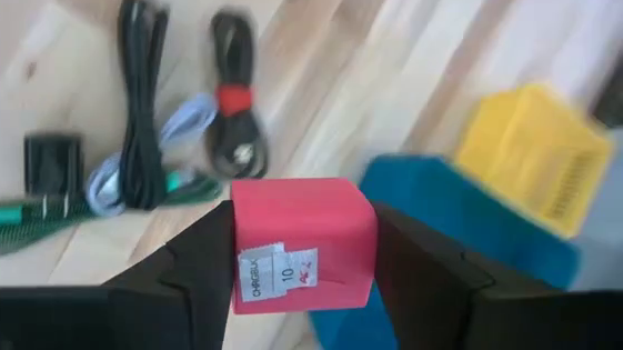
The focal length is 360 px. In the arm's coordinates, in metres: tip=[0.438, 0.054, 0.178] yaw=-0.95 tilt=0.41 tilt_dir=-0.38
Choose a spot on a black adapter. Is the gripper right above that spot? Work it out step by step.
Black adapter: pixel (52, 165)
Spot straight below the gripper: (304, 214)
Offset right in the picture ≈ -0.098 m
Offset up in the picture ≈ -0.007 m (measured in the arm's xy plane; from this camera angle, the point appears above the landing spot)
Picture right, in the arm's axes = (cos(yaw), sin(yaw)) = (cos(-0.95), sin(-0.95)) = (0.582, -0.813)
Picture up, in the arm's axes = (-sin(yaw), cos(yaw)) = (0.813, 0.582)
Move = offset right · picture right + offset up · picture up = -0.098 · (0.582, -0.813) + (-0.007) · (0.813, 0.582) = (-0.063, 0.076) m
Goal = tip + move = (0.438, 0.054) + (-0.063, 0.076) = (0.375, 0.130) m
Distance to move = √((-0.063)² + 0.076²) = 0.099 m
Lined up (within 0.02 m)? 0.099 ≥ 0.02, so no
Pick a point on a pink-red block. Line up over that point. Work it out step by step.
Pink-red block: pixel (301, 243)
Spot straight below the gripper: (304, 214)
Offset right in the picture ≈ -0.008 m
Offset up in the picture ≈ -0.003 m
Picture right, in the arm's axes = (cos(yaw), sin(yaw)) = (cos(-0.95), sin(-0.95)) = (0.582, -0.813)
Picture up, in the arm's axes = (-sin(yaw), cos(yaw)) = (0.813, 0.582)
Move = offset right · picture right + offset up · picture up = -0.008 · (0.582, -0.813) + (-0.003) · (0.813, 0.582) = (-0.007, 0.005) m
Goal = tip + move = (0.438, 0.054) + (-0.007, 0.005) = (0.431, 0.059) m
Distance to move = √((-0.007)² + 0.005²) = 0.009 m
Lined up before moving (within 0.02 m)? 0.009 < 0.02, so yes
